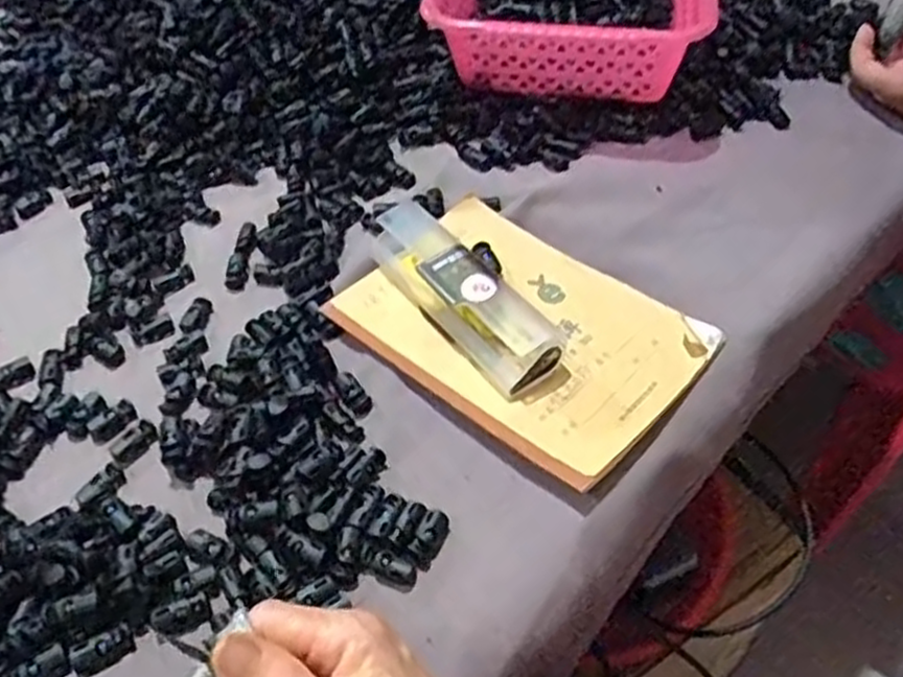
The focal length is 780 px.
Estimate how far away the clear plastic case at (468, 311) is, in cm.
49.2
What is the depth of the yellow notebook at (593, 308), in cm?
49.0
